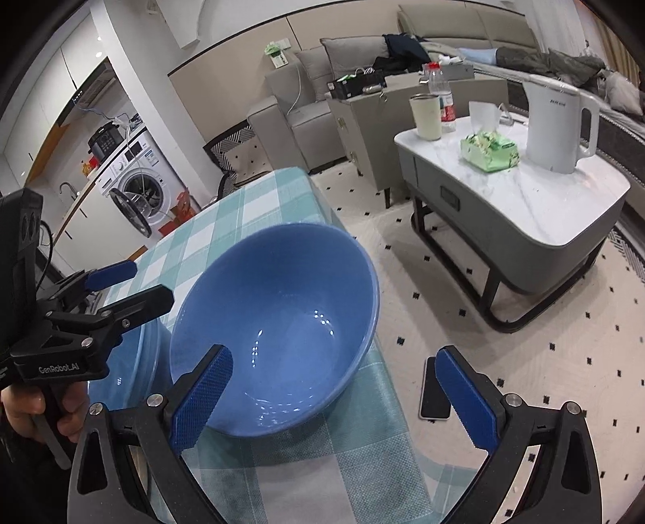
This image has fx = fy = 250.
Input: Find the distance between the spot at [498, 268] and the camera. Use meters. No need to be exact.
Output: It's roughly 0.44 m from the lens.
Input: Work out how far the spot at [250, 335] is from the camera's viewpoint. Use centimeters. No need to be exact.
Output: It's 22 cm away.
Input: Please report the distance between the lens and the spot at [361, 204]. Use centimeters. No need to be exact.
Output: Depth: 109 cm.
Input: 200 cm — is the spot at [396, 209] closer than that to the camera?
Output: Yes.
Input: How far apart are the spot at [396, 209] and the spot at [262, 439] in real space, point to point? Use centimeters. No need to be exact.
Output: About 97 cm apart.
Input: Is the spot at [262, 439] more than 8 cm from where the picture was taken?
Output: Yes.
